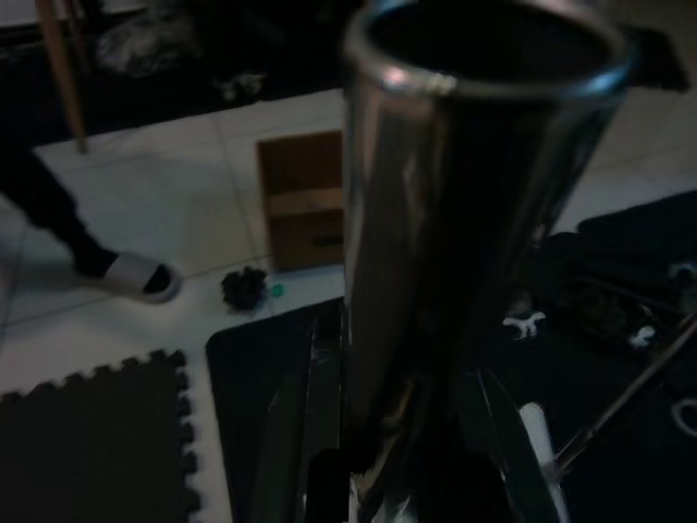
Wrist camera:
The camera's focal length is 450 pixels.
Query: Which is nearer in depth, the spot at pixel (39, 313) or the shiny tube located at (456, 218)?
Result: The shiny tube located at (456, 218).
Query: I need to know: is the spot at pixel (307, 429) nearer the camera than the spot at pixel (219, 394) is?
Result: Yes.
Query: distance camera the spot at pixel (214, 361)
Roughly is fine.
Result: 88 cm.
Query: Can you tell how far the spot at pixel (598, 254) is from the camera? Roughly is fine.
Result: 101 cm.
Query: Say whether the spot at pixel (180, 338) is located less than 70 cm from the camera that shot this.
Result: No.
